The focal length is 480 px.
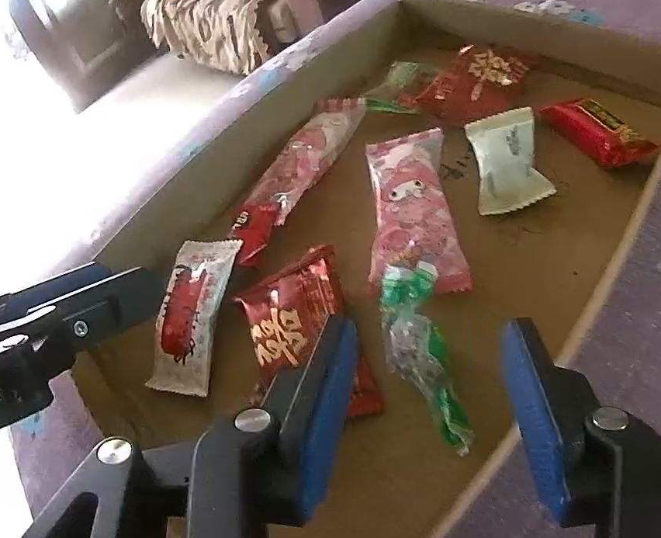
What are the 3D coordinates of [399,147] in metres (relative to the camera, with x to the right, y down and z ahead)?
(0.033, -0.059, 0.226)

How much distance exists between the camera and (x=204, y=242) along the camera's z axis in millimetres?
261

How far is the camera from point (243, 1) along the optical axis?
1.56m

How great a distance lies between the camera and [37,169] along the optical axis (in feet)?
7.57

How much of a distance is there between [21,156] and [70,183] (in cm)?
86.9

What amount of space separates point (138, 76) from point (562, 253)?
9.308ft

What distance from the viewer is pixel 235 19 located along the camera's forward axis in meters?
1.62

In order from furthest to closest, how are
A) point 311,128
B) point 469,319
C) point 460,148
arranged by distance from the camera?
1. point 311,128
2. point 460,148
3. point 469,319

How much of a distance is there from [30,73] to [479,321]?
3.12 metres

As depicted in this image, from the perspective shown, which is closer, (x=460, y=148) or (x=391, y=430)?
(x=391, y=430)

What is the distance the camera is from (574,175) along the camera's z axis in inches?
7.82

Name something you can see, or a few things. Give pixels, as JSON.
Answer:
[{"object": "green-and-clear twisted candy wrapper", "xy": [421, 354]}]

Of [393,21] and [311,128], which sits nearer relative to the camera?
[311,128]

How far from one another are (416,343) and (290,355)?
0.05m

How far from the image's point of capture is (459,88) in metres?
0.23

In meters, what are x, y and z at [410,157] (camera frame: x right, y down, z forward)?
(0.037, -0.052, 0.216)

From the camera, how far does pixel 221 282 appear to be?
214 mm

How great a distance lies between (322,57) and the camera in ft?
0.91
